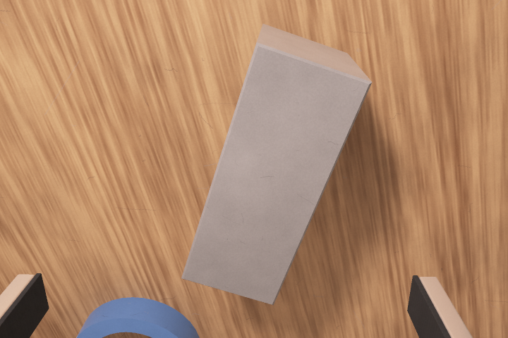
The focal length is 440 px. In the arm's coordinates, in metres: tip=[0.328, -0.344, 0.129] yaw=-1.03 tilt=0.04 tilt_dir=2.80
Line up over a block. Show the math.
Block: at (274, 163)
Spot straight below the gripper: (249, 155)
Offset right in the image ≈ 0.013 m
Offset up in the image ≈ -0.004 m
Image right, in the arm's axes = (cos(yaw), sin(yaw)) = (cos(-1.03), sin(-1.03)) = (0.515, -0.857)
Image up, in the arm's axes = (-sin(yaw), cos(yaw)) = (0.857, 0.515)
Move = offset right · image right + offset up · image up = 0.013 · (0.515, -0.857) + (-0.004) · (0.857, 0.515) = (0.003, -0.013) m
New position = tip + move = (0.328, -0.344) + (0.003, -0.013) = (0.331, -0.357) m
Length of the move = √(0.003² + (-0.013)²) = 0.013 m
Lined up before moving (within 0.02 m)? 0.013 < 0.02, so yes
